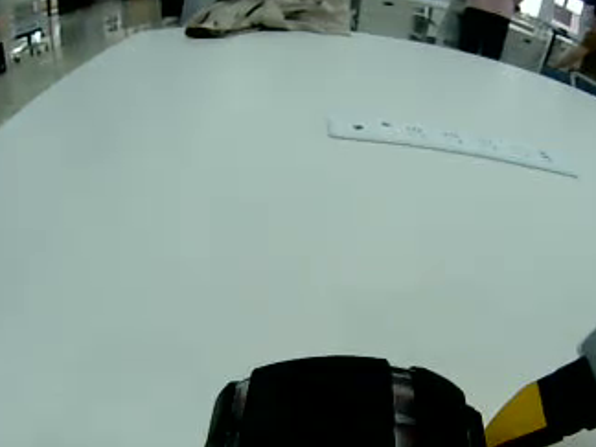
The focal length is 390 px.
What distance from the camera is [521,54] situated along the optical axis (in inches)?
102.06

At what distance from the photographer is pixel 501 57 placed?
2610mm

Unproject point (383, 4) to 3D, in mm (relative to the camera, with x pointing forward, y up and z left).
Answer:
(2570, 1676, -564)

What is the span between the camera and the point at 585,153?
44.5 cm

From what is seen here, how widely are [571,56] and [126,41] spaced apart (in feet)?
9.569

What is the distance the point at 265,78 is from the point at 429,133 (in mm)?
238

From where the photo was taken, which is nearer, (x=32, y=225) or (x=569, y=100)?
(x=32, y=225)

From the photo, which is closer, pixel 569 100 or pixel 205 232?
pixel 205 232

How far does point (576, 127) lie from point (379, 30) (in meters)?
2.501

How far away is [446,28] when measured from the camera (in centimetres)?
266.1

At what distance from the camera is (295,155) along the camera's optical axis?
0.338 m

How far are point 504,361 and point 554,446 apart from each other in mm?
56

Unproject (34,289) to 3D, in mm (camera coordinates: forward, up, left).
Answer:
(209, -34, 174)

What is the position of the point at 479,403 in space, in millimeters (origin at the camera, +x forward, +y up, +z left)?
(162, -88, -88)

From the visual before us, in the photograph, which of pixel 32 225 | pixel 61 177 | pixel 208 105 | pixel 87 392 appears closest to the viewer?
pixel 87 392

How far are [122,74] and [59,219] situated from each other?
0.370 metres

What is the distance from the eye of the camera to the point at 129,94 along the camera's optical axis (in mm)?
463

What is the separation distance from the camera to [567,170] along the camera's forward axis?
38.3 centimetres

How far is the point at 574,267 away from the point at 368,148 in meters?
0.212

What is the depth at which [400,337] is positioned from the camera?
0.194 metres

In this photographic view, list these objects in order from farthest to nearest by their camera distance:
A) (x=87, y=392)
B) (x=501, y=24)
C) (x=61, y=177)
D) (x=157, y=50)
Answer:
(x=501, y=24), (x=157, y=50), (x=61, y=177), (x=87, y=392)

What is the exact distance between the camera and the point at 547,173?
36.8cm

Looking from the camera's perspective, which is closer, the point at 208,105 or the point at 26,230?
the point at 26,230
